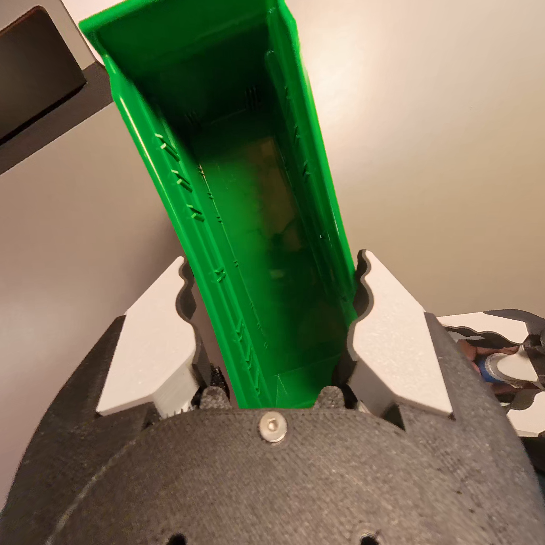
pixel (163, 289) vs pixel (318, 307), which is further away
pixel (318, 307)

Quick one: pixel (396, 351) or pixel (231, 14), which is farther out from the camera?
pixel (231, 14)

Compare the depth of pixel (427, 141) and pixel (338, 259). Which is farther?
pixel (427, 141)

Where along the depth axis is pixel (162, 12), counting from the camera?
approx. 4.3 inches

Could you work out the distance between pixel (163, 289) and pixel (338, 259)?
approx. 4.0 inches

